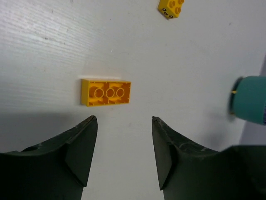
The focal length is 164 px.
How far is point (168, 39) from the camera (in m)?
0.29
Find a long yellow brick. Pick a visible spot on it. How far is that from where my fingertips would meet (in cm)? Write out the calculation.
Where the fingertips would meet: pixel (124, 120), depth ≈ 14.9 cm
Long yellow brick: pixel (105, 92), depth ≈ 20.9 cm
Forward = object depth - fingertip depth = 20.9 - 14.9 = 6.0 cm
Right of the fingertips ≈ -2.5 cm
Down from the fingertips ≈ -2.8 cm
Distance = sqrt(forward^2 + right^2 + down^2) = sqrt(6.0^2 + (-2.5)^2 + (-2.8)^2) = 7.1 cm
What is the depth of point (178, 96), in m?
0.34
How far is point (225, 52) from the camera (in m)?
0.44
